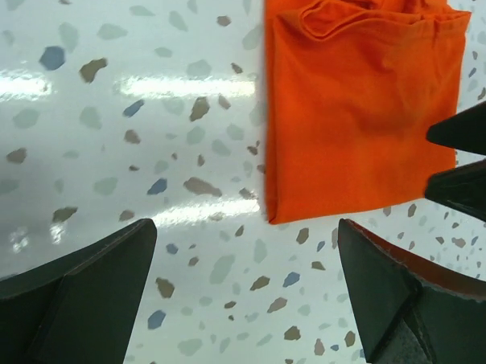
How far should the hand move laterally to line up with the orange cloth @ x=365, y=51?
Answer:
right by 9.8 cm
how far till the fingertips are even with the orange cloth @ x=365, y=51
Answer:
roughly 17.8 cm
